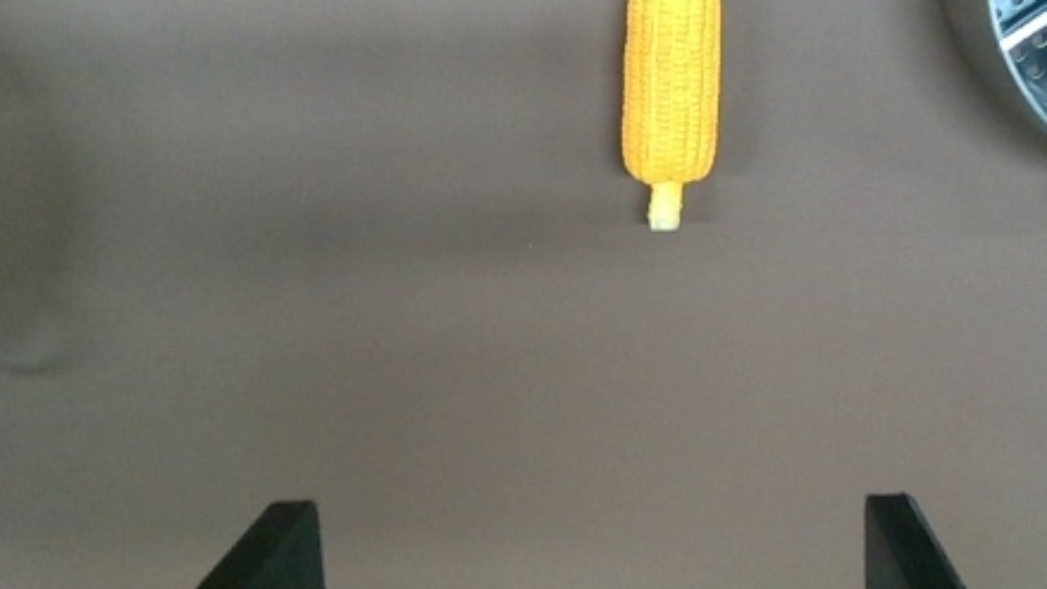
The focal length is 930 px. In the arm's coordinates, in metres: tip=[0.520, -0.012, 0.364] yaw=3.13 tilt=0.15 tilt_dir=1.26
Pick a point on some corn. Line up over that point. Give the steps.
Corn: at (668, 122)
Where the gripper would land: (656, 129)
Gap right in the image ≈ 0.006 m
Gap up in the image ≈ 0.003 m
Image right, in the arm's axes = (cos(yaw), sin(yaw)) = (cos(3.13), sin(3.13)) = (-1.000, 0.012)
Image up, in the arm's axes = (-sin(yaw), cos(yaw)) = (-0.012, -1.000)
Move = gap right × image right + gap up × image up = 0.006 × (-1.000, 0.012) + 0.003 × (-0.012, -1.000) = (-0.006, -0.003) m
Goal = tip + move = (0.520, -0.012) + (-0.006, -0.003) = (0.514, -0.015) m
Distance to move = √((-0.006)² + (-0.003)²) = 0.007 m
Already lined up (within 0.02 m)? 0.007 < 0.02, so yes
